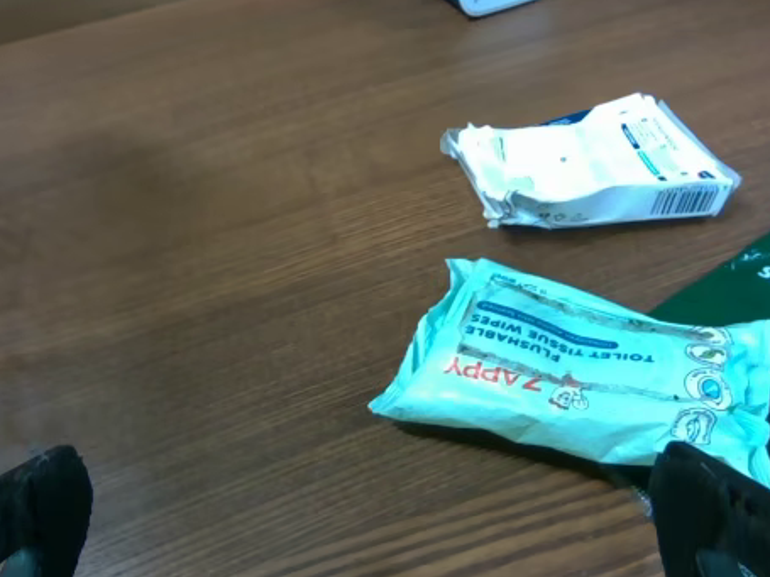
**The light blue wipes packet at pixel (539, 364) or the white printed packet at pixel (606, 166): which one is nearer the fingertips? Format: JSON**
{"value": "light blue wipes packet"}

